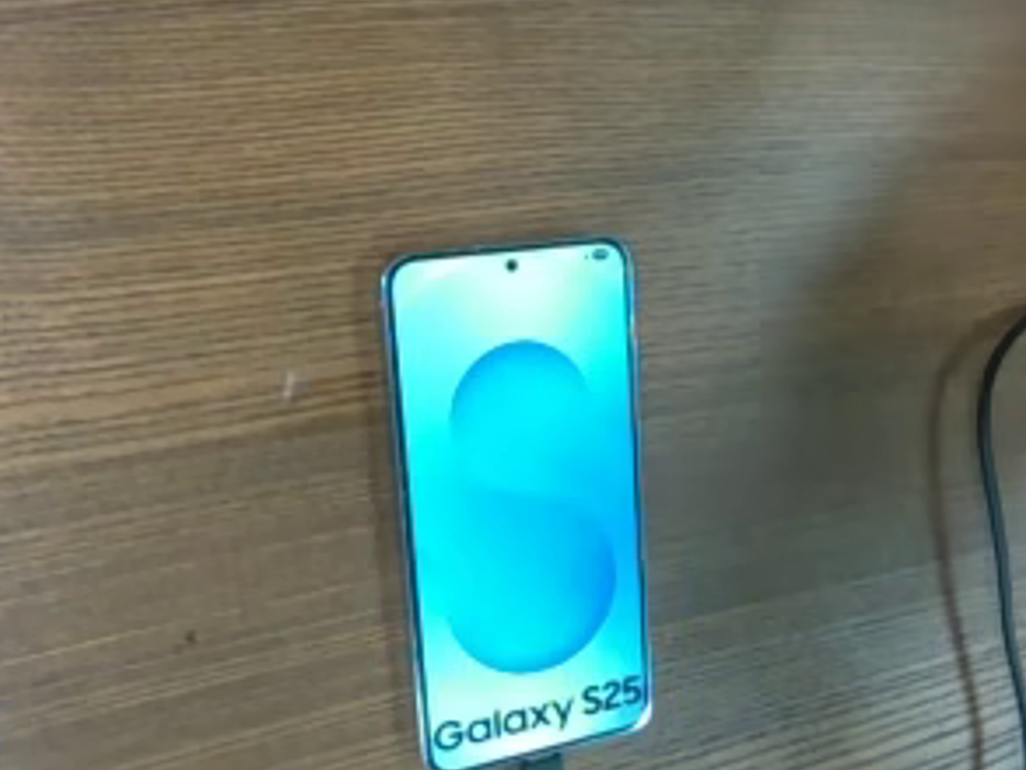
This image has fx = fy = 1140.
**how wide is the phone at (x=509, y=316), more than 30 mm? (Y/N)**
Y

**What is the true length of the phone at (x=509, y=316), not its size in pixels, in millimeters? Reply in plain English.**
Roughly 143 mm.

